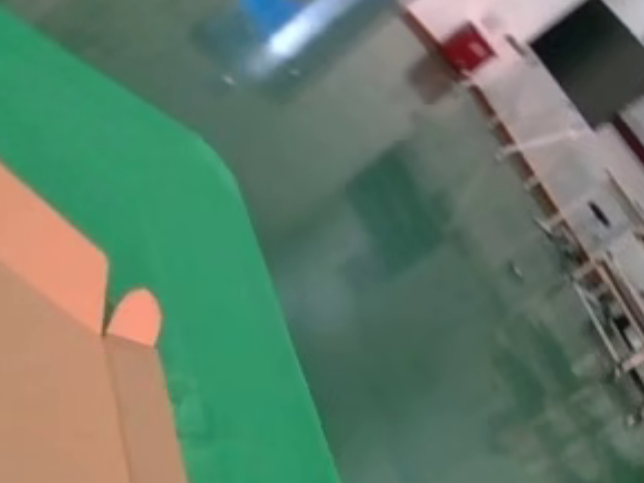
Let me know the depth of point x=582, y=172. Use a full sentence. The range from the camera to point x=582, y=172 is 248.5 inches.
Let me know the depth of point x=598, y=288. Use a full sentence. The range from the camera to point x=598, y=288 is 228.2 inches.
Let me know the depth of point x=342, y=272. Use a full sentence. The range from the camera to point x=342, y=272 is 132.6 inches.
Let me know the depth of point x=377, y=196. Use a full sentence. The range from the camera to point x=377, y=196 is 166.5 inches.
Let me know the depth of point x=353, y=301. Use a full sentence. The range from the camera to point x=353, y=301 is 129.3 inches.
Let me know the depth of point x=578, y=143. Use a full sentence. The range from the camera to point x=578, y=143 is 252.6 inches.
